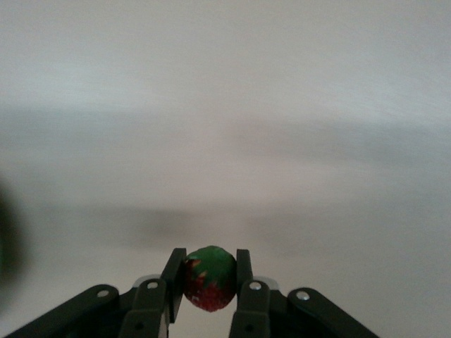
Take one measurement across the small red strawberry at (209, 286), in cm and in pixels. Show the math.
Physical size ≈ 3.2 cm
Edges: (209, 246), (209, 311)
Size in the image = 311 - 246 = 65 px
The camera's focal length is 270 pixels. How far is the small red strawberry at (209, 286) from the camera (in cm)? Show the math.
Distance from the camera = focal length · physical size / size in the image = 270 · 3.2 / 65 = 13.3 cm
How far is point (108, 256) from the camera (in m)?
0.24
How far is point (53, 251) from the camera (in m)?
0.23
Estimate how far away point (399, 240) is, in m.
0.23
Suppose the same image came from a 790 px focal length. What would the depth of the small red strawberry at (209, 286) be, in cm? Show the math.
Distance from the camera = focal length · physical size / size in the image = 790 · 3.2 / 65 = 38.9 cm
